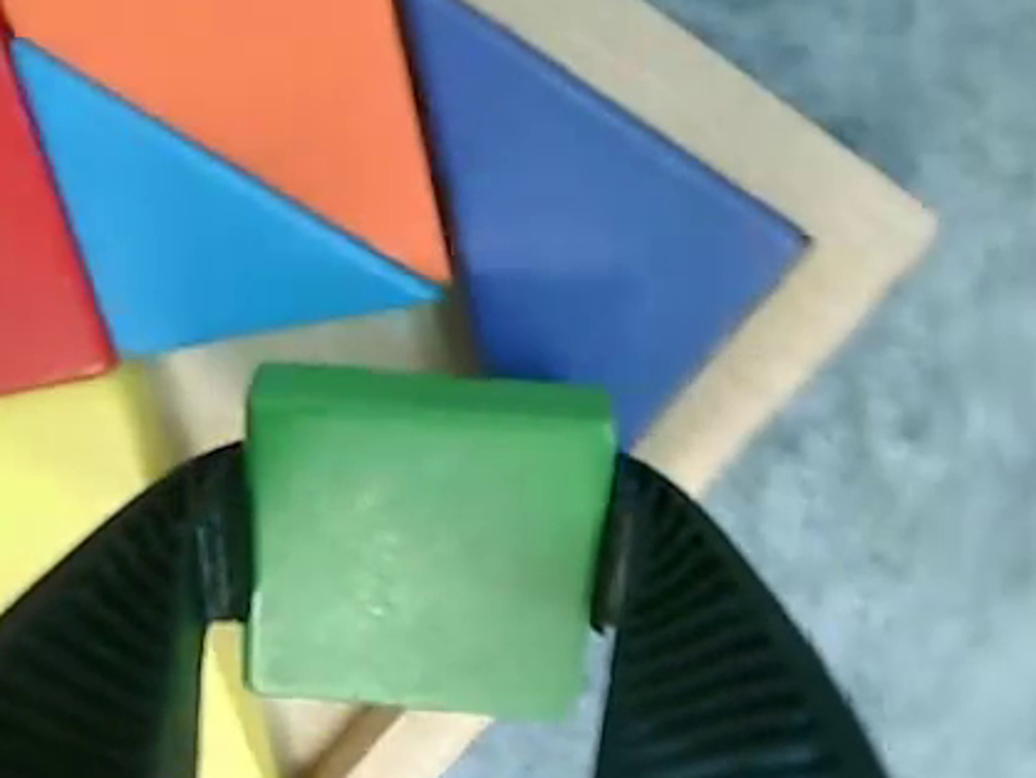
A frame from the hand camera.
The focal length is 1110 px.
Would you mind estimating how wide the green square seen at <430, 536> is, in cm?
I'd put it at 3.4 cm.
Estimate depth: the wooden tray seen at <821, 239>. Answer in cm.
Approximately 11.5 cm.
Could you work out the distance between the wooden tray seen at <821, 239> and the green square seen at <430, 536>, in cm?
Close to 5.0 cm.
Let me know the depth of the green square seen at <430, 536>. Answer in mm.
It's about 110 mm away.
